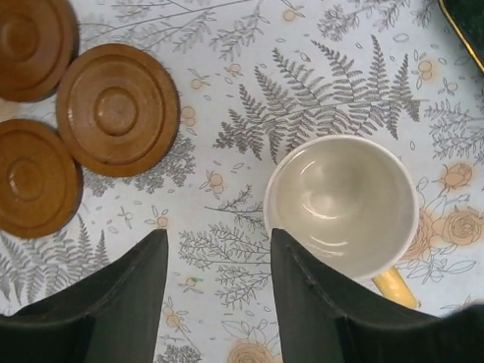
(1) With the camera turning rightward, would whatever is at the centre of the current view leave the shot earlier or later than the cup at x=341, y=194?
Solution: earlier
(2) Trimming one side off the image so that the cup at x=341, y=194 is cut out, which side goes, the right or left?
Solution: right
